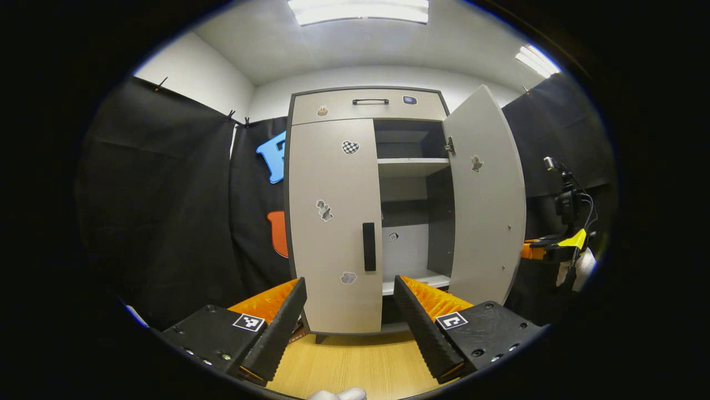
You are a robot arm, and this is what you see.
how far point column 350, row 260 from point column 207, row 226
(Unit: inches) Straight line: 31.3 in.
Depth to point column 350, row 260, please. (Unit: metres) About 0.464 m.
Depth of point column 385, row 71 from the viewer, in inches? It's roughly 51.6 in from the lens.
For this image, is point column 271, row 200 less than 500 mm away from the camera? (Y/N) N
